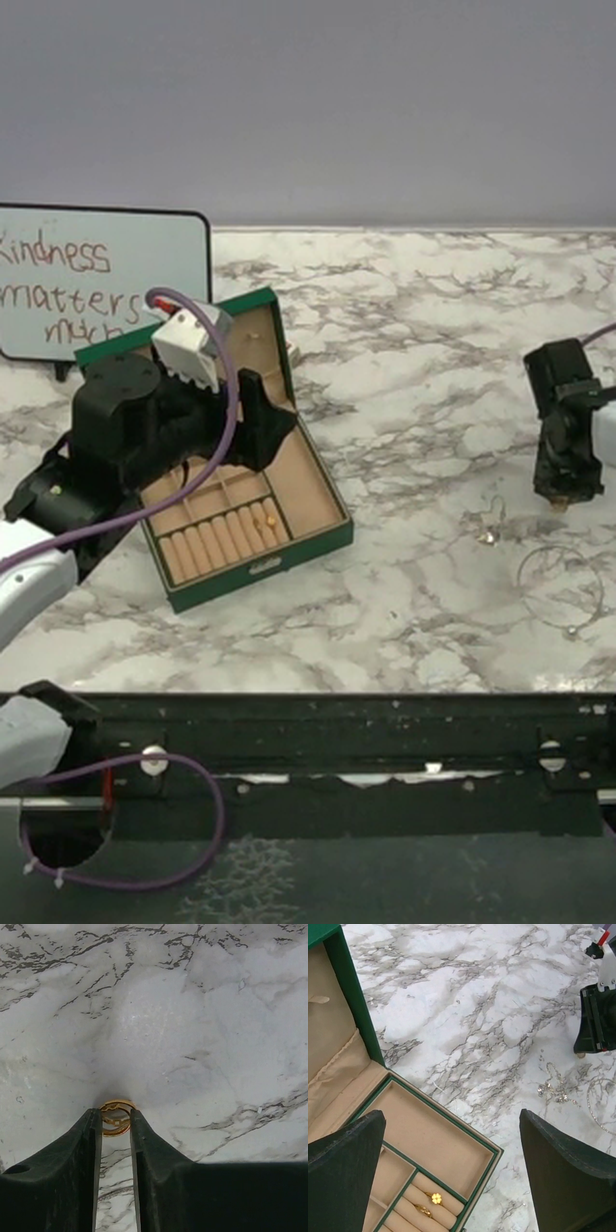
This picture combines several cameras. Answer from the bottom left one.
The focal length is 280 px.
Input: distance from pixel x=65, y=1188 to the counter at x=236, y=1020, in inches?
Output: around 4.7 inches
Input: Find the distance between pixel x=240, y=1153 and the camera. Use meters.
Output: around 0.195 meters
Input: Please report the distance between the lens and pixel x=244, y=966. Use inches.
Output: around 5.4 inches
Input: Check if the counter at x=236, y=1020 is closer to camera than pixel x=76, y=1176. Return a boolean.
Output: false
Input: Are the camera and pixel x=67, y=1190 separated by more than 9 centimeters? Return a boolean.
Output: false
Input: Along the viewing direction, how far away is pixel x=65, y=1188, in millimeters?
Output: around 64 millimeters
